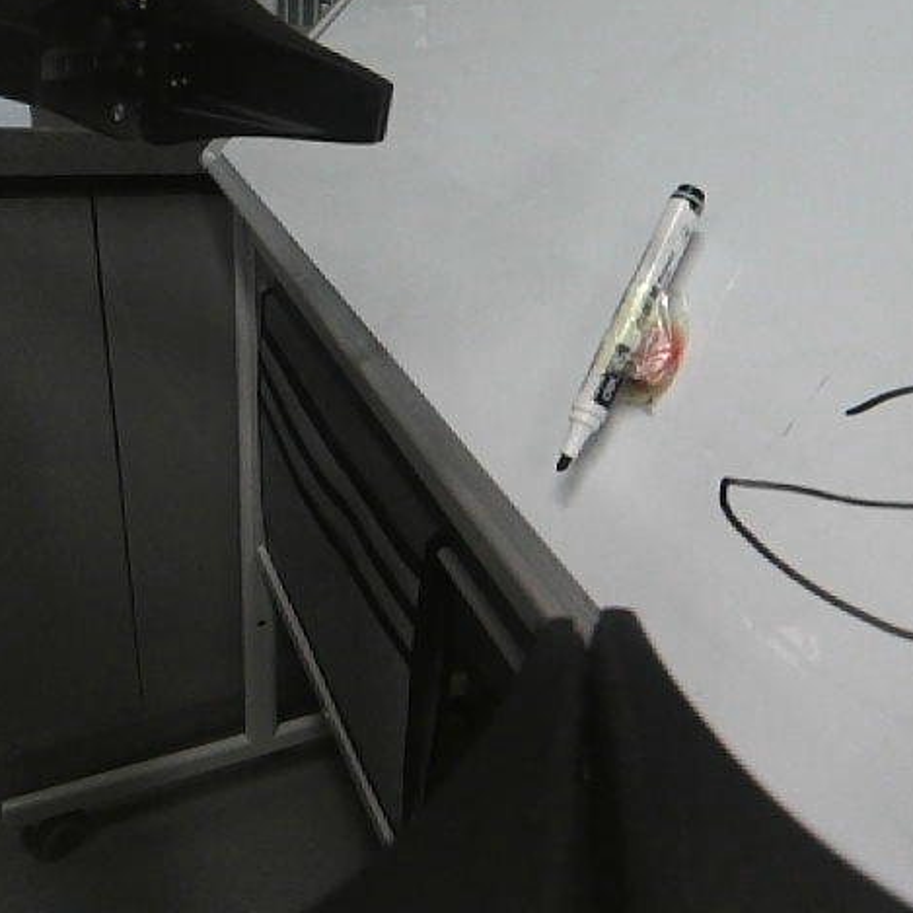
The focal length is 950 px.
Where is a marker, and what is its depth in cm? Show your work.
Pixel: (655, 271)
Opposite edges: (561, 469), (694, 188)
Apparent size = √((694 - 561)² + (469 - 188)²) = 311 px
True size ≈ 13.5 cm
Depth = focal length × true size / apparent size = 950 × 13.5 / 311 = 41.2 cm
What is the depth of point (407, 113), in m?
0.656
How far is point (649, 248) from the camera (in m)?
0.409
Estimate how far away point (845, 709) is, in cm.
28.9
